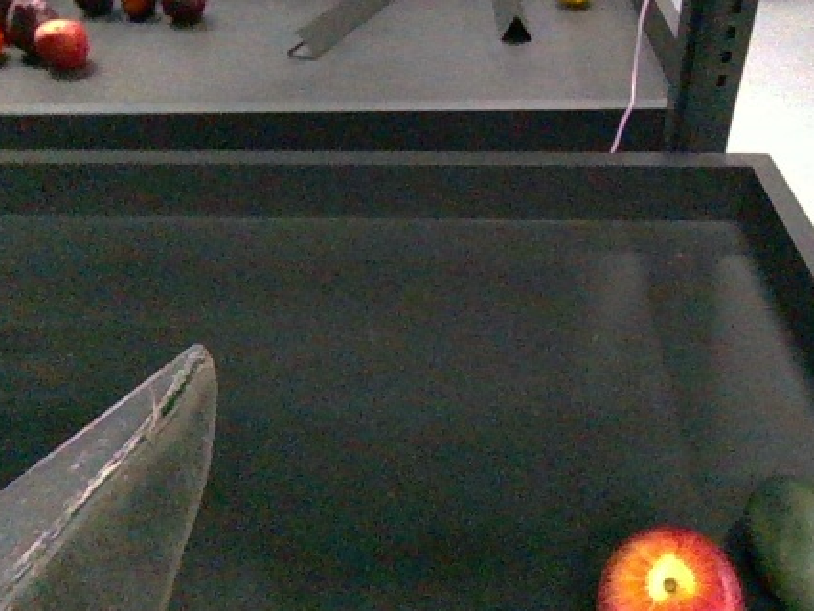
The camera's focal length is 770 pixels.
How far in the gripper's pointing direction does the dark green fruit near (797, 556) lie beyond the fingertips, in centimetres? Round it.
21 centimetres
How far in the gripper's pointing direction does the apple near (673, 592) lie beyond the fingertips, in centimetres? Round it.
17 centimetres
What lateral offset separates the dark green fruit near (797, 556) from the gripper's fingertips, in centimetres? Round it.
right 19 centimetres
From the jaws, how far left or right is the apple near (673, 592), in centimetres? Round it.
right 10 centimetres
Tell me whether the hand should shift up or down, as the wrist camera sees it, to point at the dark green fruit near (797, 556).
down
